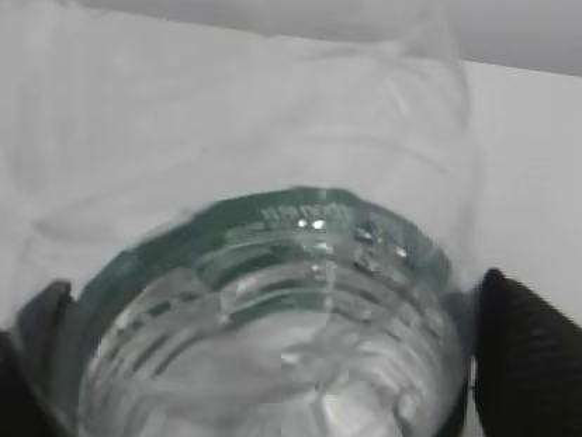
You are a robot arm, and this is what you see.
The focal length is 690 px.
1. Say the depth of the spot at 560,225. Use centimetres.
22.0 cm.
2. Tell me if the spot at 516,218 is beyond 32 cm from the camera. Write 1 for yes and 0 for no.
0
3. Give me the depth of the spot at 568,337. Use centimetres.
9.6 cm.
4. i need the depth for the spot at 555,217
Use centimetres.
22.3 cm.
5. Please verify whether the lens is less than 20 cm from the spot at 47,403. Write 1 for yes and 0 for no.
1
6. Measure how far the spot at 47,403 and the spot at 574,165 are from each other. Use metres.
0.196 m.
